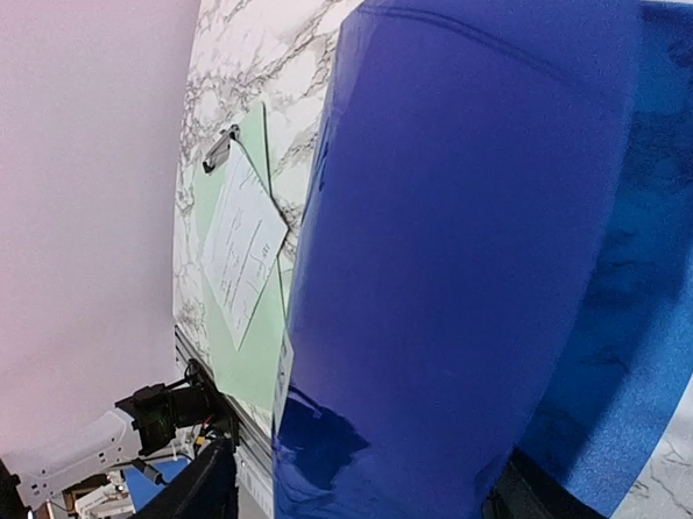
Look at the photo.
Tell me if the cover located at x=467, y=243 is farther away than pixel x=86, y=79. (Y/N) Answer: N
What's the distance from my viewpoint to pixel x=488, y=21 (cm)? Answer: 16.9 cm
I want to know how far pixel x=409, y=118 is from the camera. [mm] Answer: 218 mm
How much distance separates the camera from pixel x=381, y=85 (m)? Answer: 0.235 m
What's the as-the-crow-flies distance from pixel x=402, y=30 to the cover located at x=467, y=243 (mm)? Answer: 139 mm
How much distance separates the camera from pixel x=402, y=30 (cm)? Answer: 21.7 cm
